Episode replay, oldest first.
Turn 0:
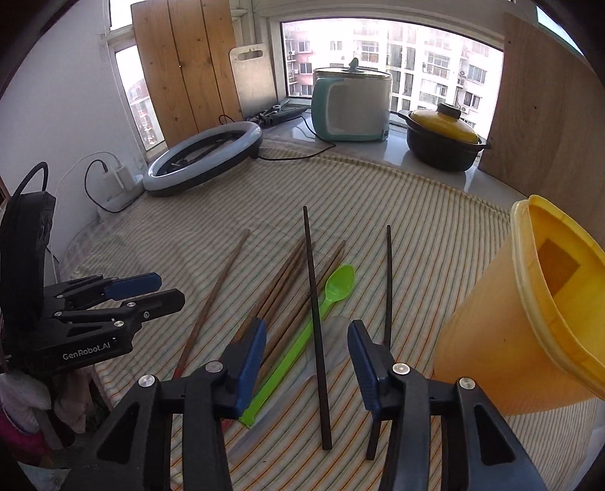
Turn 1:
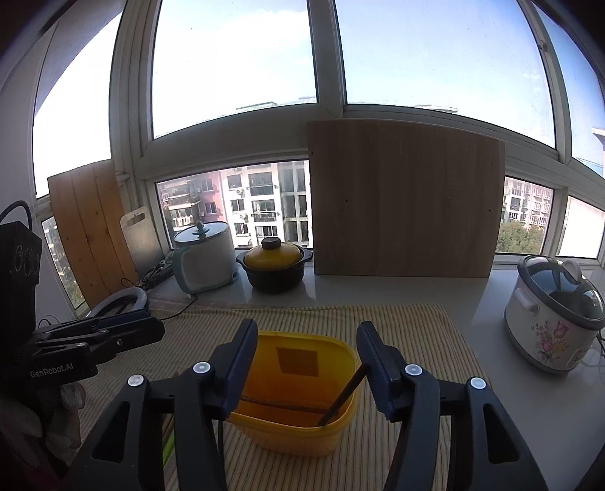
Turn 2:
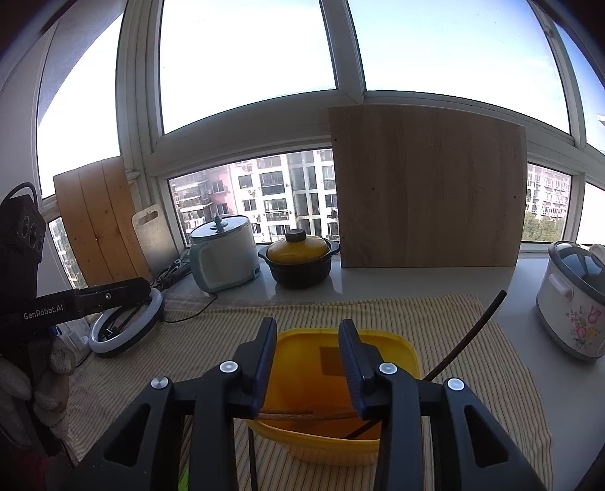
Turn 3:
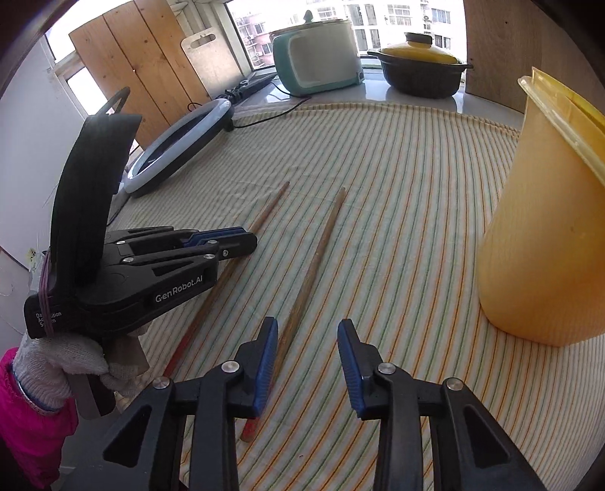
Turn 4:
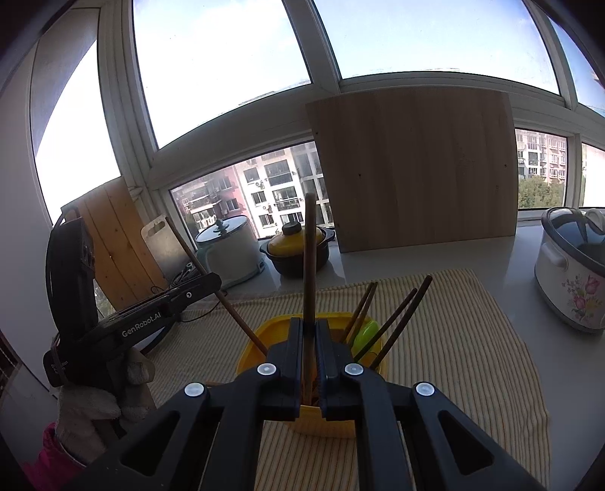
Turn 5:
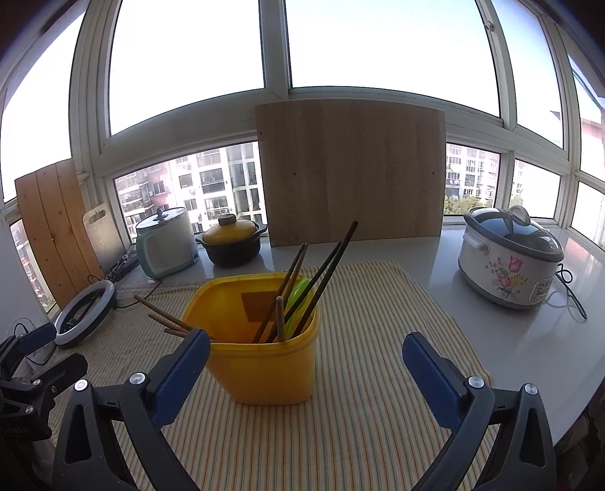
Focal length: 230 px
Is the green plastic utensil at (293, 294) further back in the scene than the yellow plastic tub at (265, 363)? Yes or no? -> Yes.
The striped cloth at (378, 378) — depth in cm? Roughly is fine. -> 29 centimetres.
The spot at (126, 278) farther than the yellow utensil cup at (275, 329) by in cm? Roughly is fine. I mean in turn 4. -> 33 centimetres.
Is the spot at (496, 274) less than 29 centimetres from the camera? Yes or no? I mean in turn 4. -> No.
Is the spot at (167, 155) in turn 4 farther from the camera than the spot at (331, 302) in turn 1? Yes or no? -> Yes.
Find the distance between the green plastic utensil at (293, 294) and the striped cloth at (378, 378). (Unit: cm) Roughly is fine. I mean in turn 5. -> 17 centimetres.
